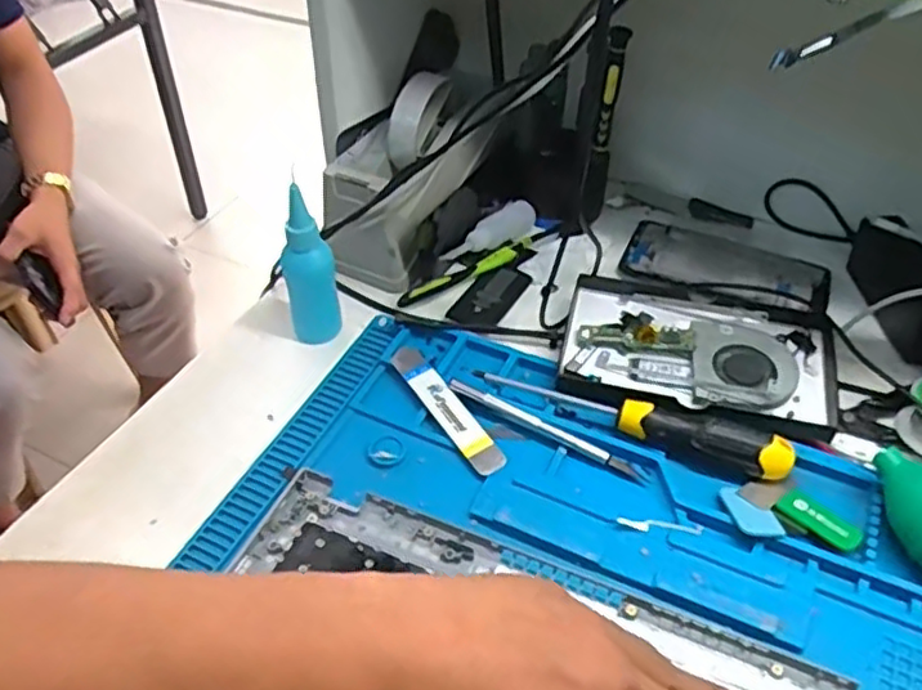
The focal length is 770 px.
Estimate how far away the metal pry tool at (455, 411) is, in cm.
50.7
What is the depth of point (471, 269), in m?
0.603
